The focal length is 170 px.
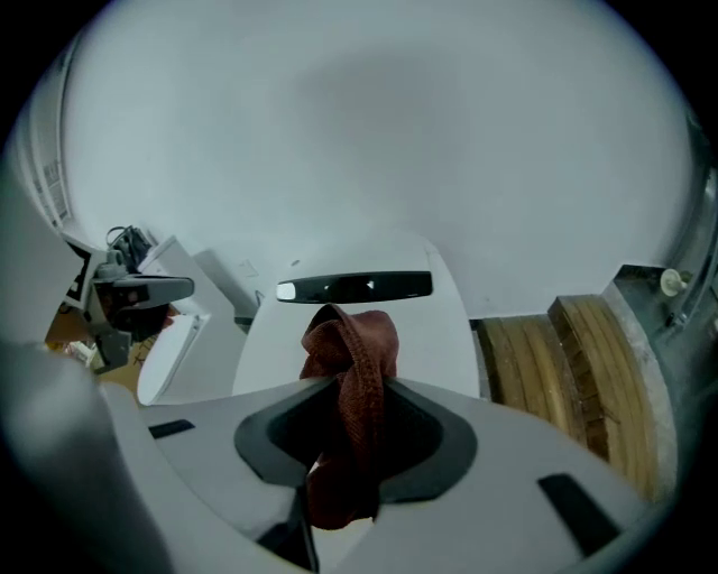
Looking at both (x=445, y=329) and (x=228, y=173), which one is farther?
(x=228, y=173)

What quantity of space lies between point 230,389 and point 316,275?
79.7cm

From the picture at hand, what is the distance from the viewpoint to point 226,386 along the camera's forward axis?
602 mm

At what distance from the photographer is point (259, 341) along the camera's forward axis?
28.4 centimetres

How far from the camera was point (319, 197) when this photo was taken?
393 millimetres

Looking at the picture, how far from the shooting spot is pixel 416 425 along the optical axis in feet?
0.21

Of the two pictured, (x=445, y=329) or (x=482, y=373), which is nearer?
(x=445, y=329)

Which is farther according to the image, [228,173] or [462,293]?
[462,293]

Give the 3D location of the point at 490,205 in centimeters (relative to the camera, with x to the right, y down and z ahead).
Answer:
(31.9, -20.7, 32.1)

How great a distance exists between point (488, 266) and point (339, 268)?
45.2 cm

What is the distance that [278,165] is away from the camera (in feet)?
1.11

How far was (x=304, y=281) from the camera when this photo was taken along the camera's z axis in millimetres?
309

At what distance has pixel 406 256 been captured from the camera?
0.29 m

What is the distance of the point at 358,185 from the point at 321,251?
0.588 ft

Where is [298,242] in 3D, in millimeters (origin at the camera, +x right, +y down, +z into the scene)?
(-187, -152, 502)

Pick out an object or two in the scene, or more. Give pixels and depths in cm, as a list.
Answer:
- dark red cloth [357,335]: 10.3 cm
- black strip [355,287]: 27.8 cm

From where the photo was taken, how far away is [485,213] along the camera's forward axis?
338 millimetres

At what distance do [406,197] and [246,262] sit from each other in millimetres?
628
